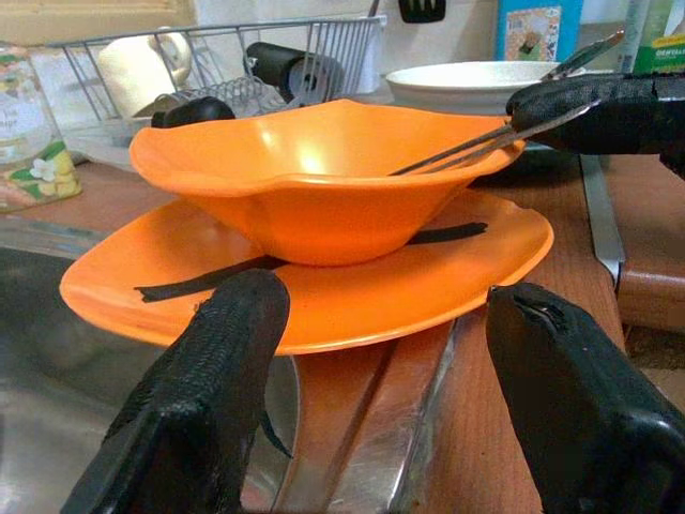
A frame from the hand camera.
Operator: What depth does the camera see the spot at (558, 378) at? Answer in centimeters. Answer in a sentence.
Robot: From where the picture was taken, the spot at (558, 378) is about 7.0 cm away.
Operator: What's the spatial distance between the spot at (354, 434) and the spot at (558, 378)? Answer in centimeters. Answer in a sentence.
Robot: The actual distance between the spot at (354, 434) and the spot at (558, 378) is close to 8.3 cm.
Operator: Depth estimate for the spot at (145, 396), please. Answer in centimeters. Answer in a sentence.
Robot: The spot at (145, 396) has a depth from the camera of 6.2 cm.
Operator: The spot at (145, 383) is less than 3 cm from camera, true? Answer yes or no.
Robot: No.
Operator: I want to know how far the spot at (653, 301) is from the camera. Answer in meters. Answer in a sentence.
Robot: The camera is separated from the spot at (653, 301) by 0.221 m.
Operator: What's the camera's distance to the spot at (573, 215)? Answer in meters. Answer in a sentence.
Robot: Along the camera's viewing axis, the spot at (573, 215) is 0.278 m out.
